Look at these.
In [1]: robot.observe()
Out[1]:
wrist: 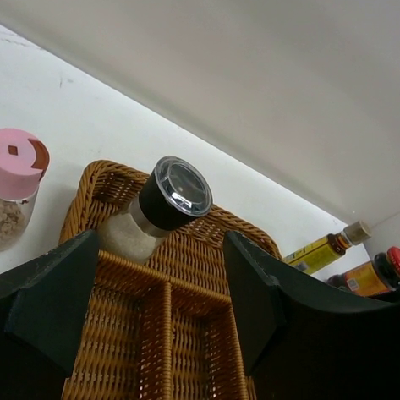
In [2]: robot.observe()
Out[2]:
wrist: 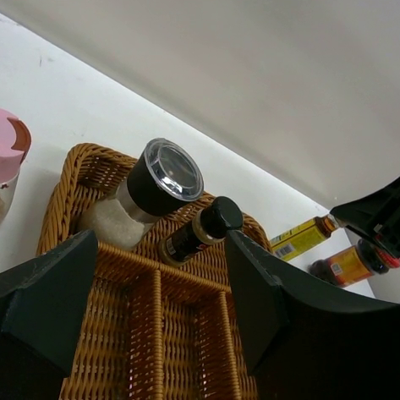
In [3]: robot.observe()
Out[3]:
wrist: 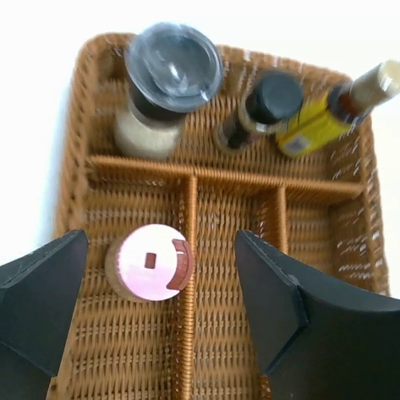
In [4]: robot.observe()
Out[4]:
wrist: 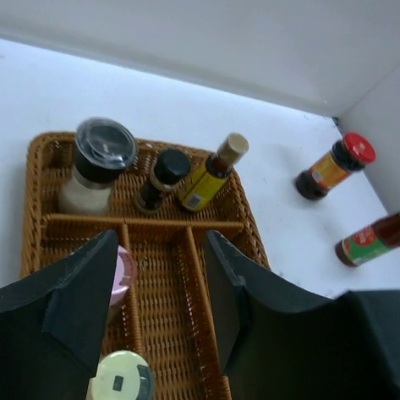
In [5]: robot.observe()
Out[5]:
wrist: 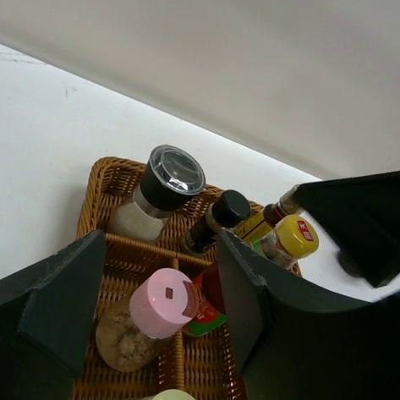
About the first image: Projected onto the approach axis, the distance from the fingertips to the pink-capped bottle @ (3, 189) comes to 8.1 centimetres.
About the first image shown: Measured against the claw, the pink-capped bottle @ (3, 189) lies left.
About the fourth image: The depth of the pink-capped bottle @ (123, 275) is 28.1 centimetres.
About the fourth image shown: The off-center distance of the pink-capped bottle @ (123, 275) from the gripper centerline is 3.5 centimetres to the left.
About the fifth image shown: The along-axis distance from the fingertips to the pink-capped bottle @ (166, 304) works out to 1.6 centimetres.
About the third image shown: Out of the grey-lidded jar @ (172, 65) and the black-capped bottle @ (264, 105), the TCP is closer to the grey-lidded jar.
